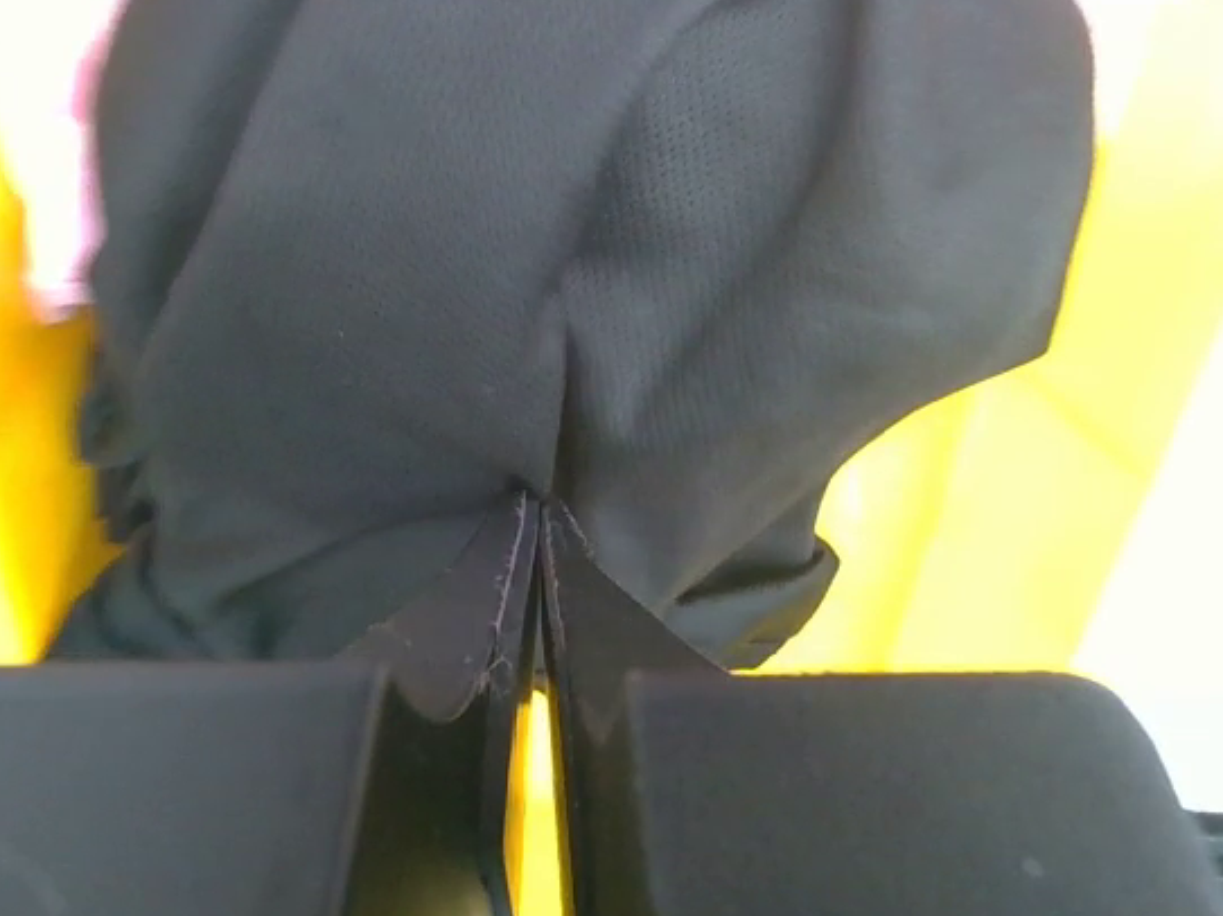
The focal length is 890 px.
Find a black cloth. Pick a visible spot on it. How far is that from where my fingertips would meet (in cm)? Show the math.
Where the fingertips would meet: pixel (533, 516), depth ≈ 14.9 cm
Black cloth: pixel (608, 186), depth ≈ 12.5 cm
Ahead = object depth - fingertip depth = 12.5 - 14.9 = -2.4 cm
Right of the fingertips ≈ 1.1 cm
Down from the fingertips ≈ -4.9 cm
Straight-line distance = √(ahead² + right² + down²) = √((-2.4)² + 1.1² + (-4.9)²) = 5.6 cm
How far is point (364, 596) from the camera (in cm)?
15.7
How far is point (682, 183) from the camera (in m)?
0.126
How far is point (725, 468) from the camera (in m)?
0.151
